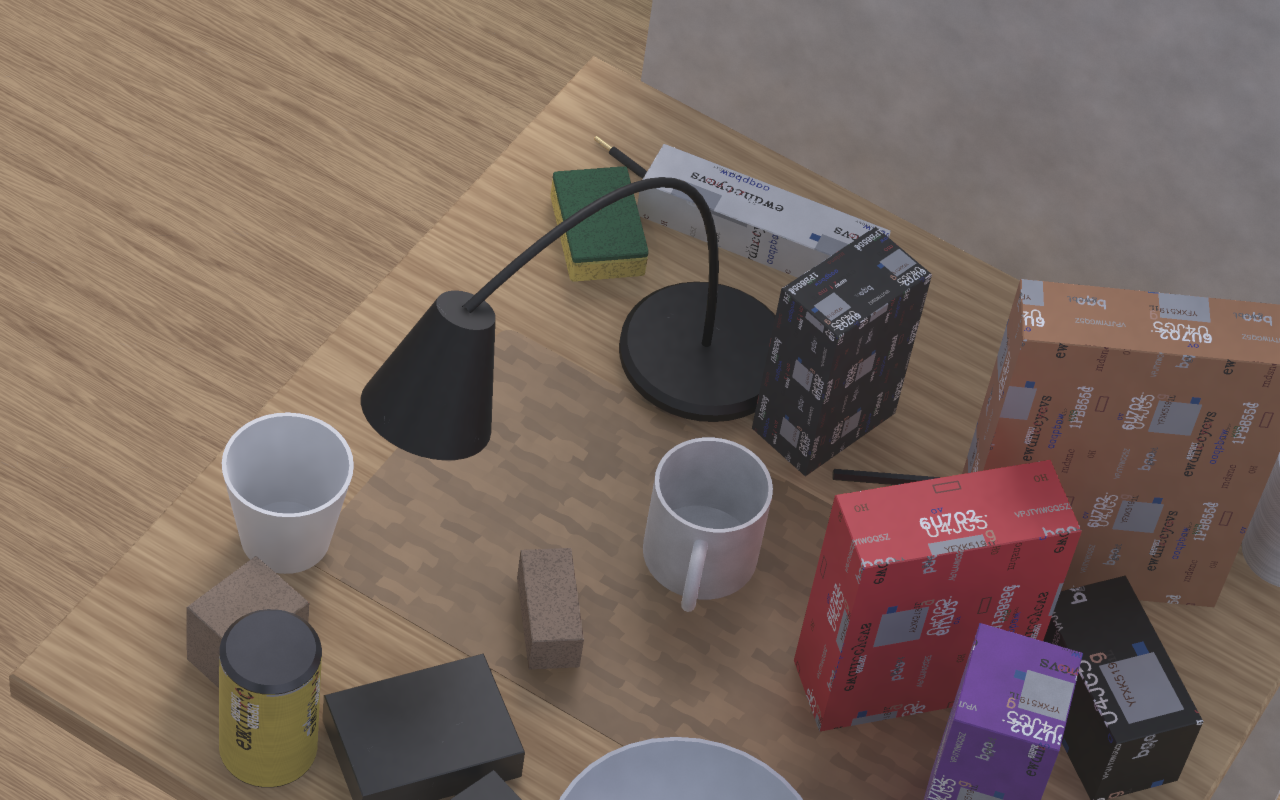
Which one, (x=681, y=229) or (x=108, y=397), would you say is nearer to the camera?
(x=681, y=229)

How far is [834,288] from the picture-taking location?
2.30 metres

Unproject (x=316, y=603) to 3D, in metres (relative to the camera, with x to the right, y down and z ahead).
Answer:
(-0.226, 0.142, 2.283)

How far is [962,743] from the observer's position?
6.794 ft

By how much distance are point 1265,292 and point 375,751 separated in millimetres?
839

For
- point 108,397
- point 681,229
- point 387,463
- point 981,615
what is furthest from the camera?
point 108,397

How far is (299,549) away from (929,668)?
1.452 ft

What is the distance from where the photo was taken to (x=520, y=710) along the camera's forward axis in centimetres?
224.5

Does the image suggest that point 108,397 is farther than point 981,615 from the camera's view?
Yes

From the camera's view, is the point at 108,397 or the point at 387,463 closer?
the point at 387,463

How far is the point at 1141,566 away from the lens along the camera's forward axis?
2324 mm

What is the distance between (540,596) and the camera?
7.421 ft

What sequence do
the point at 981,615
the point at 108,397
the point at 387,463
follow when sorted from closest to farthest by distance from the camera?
1. the point at 981,615
2. the point at 387,463
3. the point at 108,397

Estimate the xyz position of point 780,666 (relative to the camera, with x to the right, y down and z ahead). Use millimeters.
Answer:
(98, 187, 2289)

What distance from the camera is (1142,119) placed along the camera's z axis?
252.0 centimetres

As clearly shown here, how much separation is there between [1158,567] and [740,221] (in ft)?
1.39

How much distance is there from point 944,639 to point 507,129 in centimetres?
176.7

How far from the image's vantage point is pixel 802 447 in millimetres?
2379

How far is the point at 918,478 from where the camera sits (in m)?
2.40

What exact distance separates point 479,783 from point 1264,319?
60.5 cm

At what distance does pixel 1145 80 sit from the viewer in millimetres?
2492

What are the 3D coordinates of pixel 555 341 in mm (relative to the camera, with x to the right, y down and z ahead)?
(-63, -44, 2452)

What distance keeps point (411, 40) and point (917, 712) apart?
185.0 centimetres
